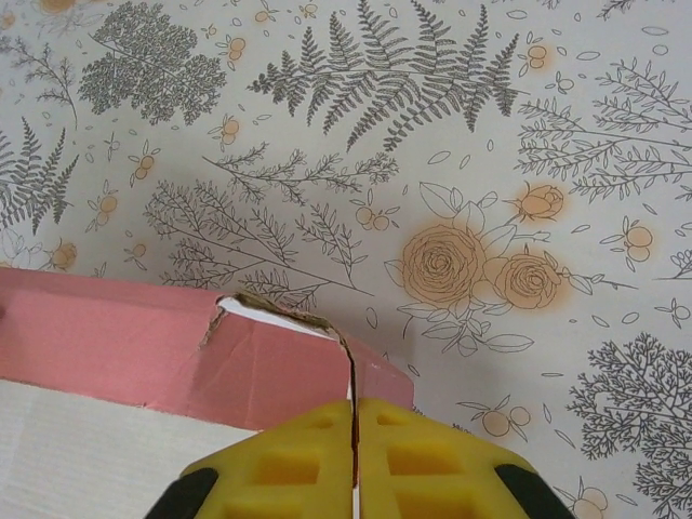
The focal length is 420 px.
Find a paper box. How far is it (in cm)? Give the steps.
Position in the image: (176, 350)
Endpoints: (158, 408), (183, 288)
Size in pixels = √((183 − 158)² + (408 − 288)²) = 123 px
Real size ≈ 2.6 cm
Distance from the camera = focal length × real size / size in pixels = 420 × 2.6 / 123 = 8.9 cm
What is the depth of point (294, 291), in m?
0.227
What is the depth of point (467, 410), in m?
0.194
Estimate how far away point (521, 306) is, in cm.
19.8
